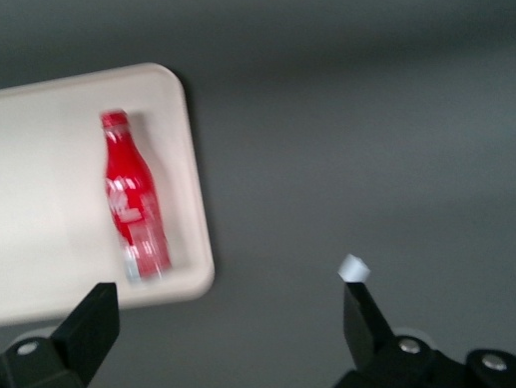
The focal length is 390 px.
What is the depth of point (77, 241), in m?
0.454
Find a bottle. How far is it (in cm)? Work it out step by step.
Pixel: (130, 187)
Edge pixels: (112, 110), (149, 276)
Span in pixels = √((149 − 112)² + (276 − 110)²) = 170 px
Real span ≈ 18.5 cm
Depth = focal length × real span ÷ span in pixels = 390 × 18.5 ÷ 170 = 42.4 cm
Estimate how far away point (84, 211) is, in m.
0.452
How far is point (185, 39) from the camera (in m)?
0.440
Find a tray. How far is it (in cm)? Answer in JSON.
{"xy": [23, 241], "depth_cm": 45.5}
